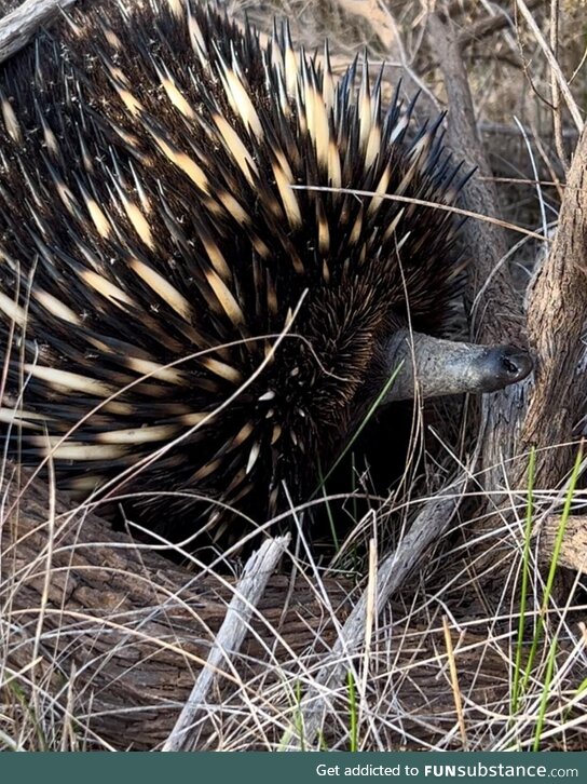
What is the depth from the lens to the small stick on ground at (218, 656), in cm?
46.1
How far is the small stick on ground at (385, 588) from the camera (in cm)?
48.4
